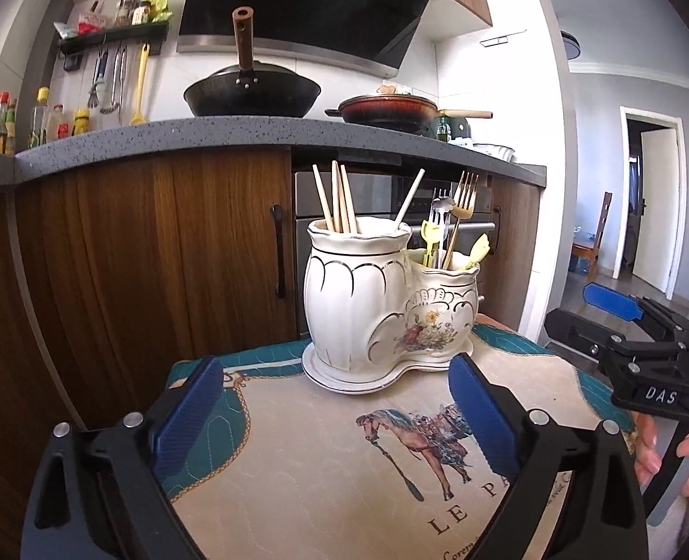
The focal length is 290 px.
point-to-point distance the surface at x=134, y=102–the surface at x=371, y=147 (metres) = 0.779
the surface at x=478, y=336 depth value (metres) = 0.350
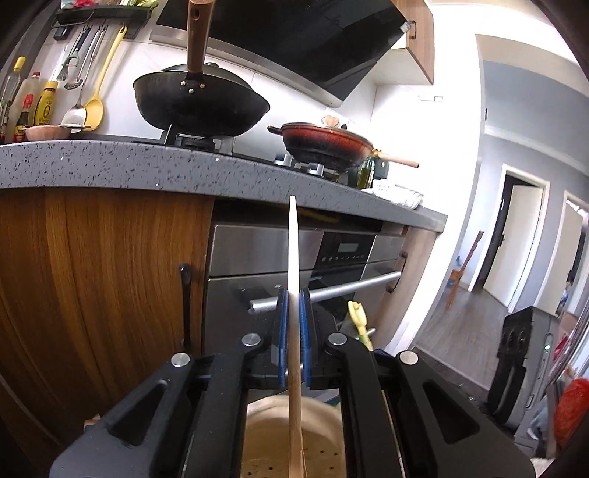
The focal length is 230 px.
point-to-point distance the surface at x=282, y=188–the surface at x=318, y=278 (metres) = 0.223
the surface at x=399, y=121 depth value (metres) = 1.035
